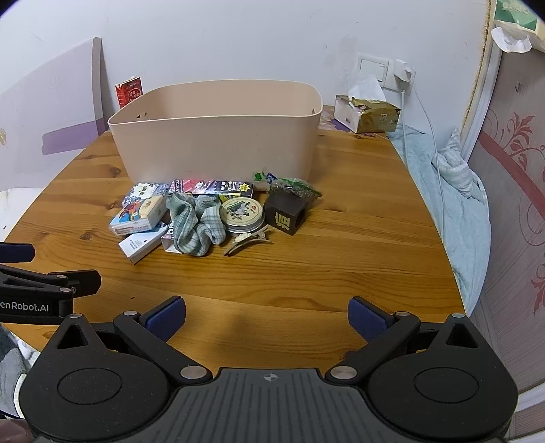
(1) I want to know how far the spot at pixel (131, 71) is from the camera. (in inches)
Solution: roughly 23.1 inches
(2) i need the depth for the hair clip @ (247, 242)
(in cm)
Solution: roughly 27.5 centimetres
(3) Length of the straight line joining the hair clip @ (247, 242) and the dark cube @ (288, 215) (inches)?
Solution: roughly 2.1 inches
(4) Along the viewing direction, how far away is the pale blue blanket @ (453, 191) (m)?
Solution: roughly 0.508 metres
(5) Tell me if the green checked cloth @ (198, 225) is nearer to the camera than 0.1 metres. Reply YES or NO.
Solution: NO
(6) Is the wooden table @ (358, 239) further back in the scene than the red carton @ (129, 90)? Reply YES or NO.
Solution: NO
